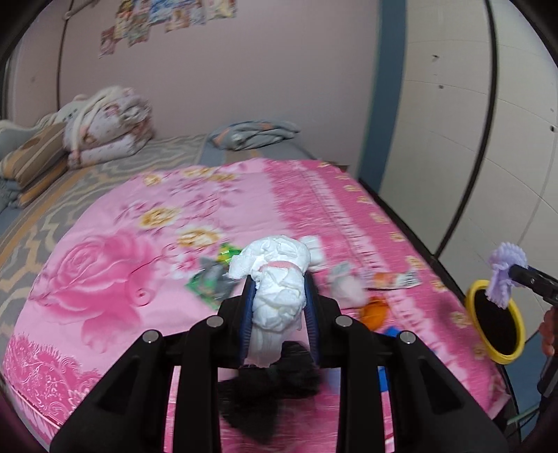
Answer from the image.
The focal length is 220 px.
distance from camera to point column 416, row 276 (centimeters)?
33.7 cm
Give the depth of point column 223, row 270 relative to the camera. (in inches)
12.1 in
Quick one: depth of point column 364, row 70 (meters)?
1.324 m
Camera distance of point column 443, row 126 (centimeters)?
82.9 cm
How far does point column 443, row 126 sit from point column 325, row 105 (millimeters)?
964 mm
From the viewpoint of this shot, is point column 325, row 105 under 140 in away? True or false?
True
